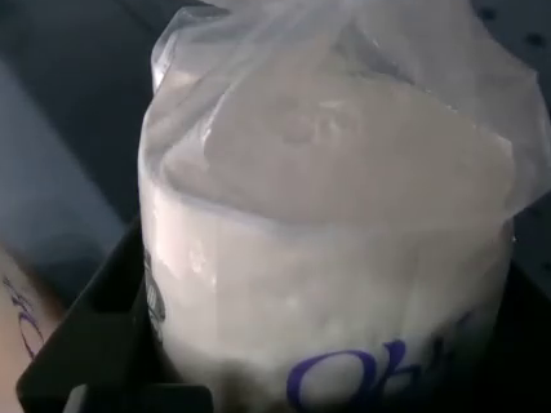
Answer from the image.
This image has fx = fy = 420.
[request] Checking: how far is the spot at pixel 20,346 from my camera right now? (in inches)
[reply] 5.4 inches
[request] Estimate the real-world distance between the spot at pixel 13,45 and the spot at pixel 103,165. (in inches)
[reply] 8.7 inches
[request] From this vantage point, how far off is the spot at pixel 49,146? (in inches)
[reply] 15.0 inches
